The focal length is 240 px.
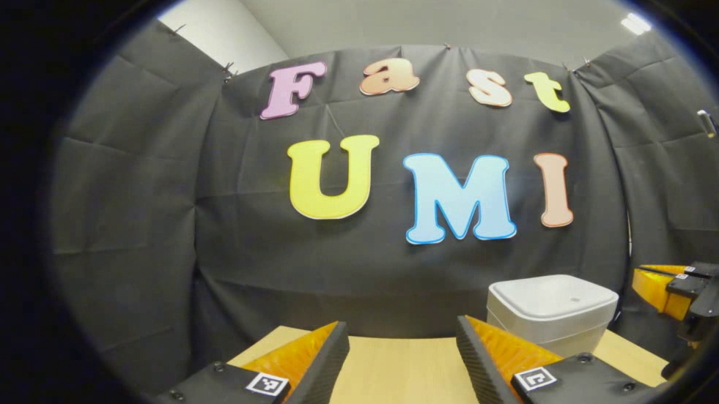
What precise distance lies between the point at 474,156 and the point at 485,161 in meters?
0.04

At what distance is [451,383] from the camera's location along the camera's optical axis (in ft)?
1.27

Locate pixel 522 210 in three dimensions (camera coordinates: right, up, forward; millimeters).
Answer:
(573, -22, 686)

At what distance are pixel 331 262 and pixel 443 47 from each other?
1.21 m

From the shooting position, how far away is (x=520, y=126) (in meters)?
0.73

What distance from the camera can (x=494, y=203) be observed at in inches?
27.69

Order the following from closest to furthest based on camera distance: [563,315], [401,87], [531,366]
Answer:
[531,366], [563,315], [401,87]

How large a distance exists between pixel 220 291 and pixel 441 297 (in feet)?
3.17

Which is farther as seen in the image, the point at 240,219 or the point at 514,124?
the point at 240,219

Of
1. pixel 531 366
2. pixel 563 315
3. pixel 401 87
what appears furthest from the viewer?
pixel 401 87

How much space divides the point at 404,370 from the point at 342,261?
0.46 metres

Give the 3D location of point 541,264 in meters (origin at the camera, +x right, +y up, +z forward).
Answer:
(0.660, -0.251, 0.639)

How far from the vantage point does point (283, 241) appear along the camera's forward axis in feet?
2.75

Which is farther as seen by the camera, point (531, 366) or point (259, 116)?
point (259, 116)

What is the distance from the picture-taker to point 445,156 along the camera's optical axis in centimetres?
77.1

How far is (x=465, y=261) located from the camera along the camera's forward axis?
698 millimetres

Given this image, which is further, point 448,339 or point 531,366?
point 448,339

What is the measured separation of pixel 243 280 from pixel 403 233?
70.1 cm

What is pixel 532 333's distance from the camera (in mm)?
223

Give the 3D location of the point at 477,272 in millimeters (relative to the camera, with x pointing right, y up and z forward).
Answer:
(395, -269, 684)

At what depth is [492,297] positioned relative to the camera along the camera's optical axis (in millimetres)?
397

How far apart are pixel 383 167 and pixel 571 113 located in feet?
3.17

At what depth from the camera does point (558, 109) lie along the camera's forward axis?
2.311 feet
